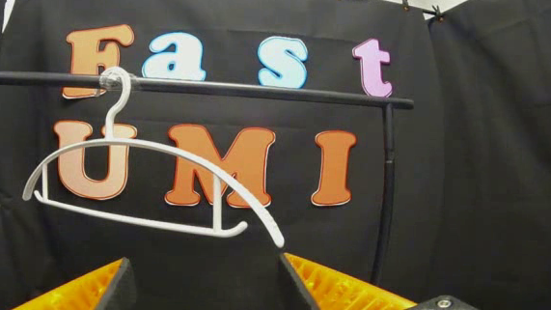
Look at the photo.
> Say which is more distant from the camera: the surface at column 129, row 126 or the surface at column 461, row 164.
the surface at column 461, row 164
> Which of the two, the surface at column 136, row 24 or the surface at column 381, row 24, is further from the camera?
the surface at column 381, row 24
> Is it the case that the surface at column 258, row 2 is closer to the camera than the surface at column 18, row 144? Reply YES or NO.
NO
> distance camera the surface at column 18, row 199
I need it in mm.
914 millimeters
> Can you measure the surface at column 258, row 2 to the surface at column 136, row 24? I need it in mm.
543 millimeters
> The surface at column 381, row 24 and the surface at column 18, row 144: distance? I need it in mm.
1775 millimeters
